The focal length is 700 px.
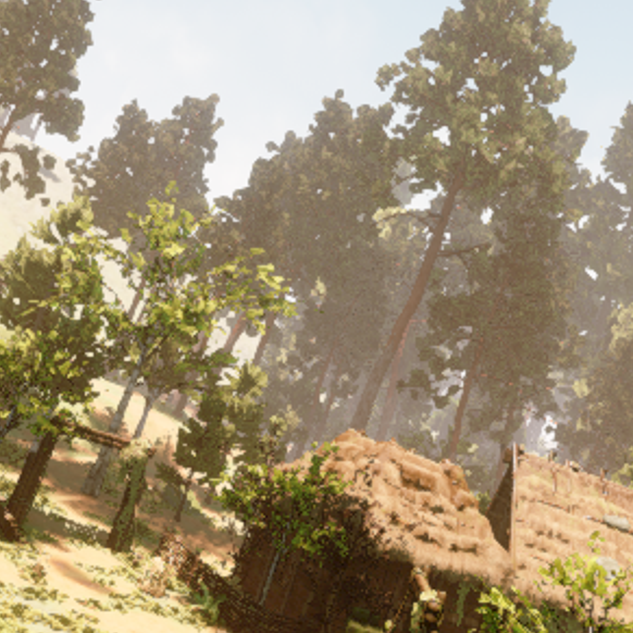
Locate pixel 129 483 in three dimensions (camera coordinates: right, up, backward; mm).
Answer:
(-6547, -5730, -24032)

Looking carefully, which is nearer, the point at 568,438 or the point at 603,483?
the point at 603,483

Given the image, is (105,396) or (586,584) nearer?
(586,584)

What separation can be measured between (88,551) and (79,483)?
1041 cm

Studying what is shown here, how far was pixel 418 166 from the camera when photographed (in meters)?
57.6

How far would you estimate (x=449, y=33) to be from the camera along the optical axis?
63.2 m

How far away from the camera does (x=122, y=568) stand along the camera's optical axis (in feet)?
70.7

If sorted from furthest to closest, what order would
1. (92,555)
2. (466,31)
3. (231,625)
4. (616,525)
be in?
(466,31), (616,525), (92,555), (231,625)

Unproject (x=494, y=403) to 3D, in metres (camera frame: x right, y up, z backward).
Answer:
(15.51, -7.48, -63.09)

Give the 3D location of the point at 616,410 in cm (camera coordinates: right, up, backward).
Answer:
(2662, -815, -6471)

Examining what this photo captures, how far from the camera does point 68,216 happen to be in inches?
1549

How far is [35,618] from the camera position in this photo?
15.1 metres

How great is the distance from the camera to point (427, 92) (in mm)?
60212

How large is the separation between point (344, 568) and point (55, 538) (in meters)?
9.55

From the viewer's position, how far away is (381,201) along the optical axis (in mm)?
59721

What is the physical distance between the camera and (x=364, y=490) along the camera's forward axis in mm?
20802

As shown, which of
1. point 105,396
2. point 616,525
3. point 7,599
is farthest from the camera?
point 105,396

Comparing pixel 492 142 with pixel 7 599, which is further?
pixel 492 142

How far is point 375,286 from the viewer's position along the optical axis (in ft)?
233

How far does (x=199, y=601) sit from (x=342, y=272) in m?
50.2

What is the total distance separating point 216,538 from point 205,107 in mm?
48673

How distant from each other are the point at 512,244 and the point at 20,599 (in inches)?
2109

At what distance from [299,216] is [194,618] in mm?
55725
